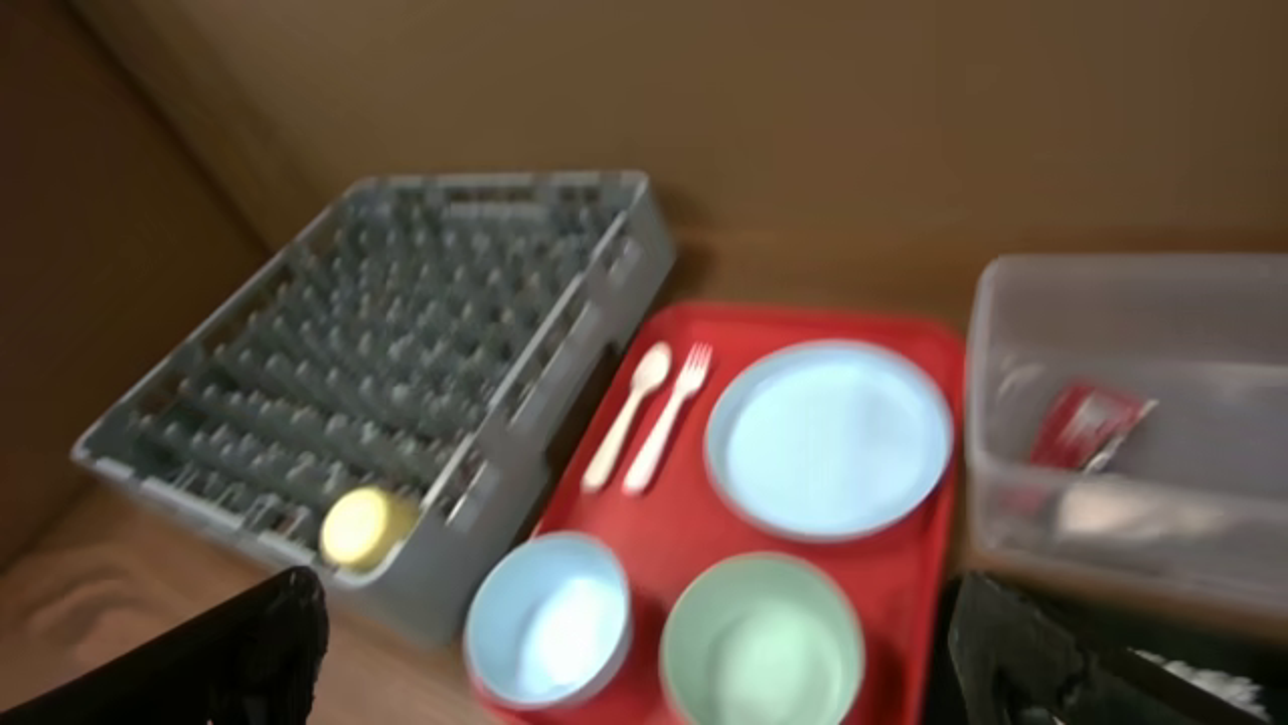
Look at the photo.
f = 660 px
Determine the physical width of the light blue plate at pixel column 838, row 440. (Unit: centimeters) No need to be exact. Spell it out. Eighteen centimetres
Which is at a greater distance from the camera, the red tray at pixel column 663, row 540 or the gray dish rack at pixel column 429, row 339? The gray dish rack
